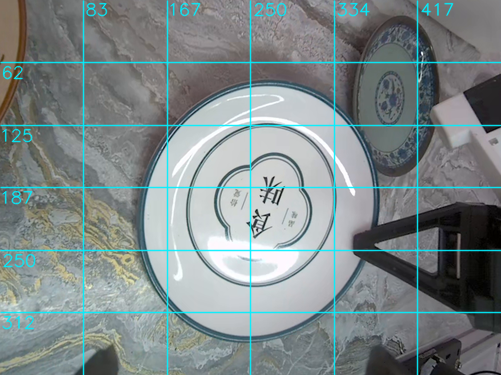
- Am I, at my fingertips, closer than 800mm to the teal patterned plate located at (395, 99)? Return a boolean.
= true
